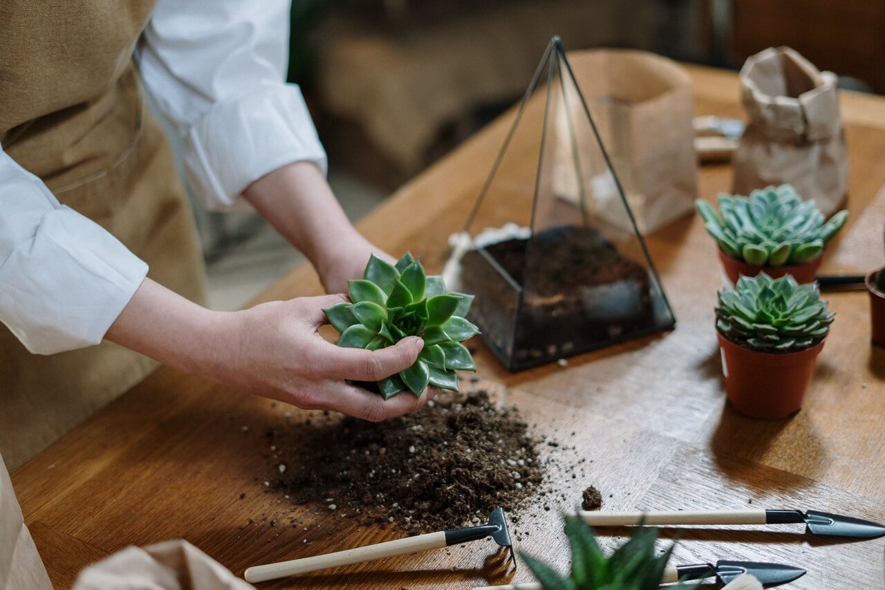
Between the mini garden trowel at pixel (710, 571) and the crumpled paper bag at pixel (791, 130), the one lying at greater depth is the crumpled paper bag.
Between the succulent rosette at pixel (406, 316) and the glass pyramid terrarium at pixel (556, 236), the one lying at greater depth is the glass pyramid terrarium.
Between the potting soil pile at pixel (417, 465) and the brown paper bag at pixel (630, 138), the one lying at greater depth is the brown paper bag.
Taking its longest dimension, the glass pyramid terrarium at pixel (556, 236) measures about 26.7 centimetres.
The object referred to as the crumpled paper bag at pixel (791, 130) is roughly 16.2 centimetres long.
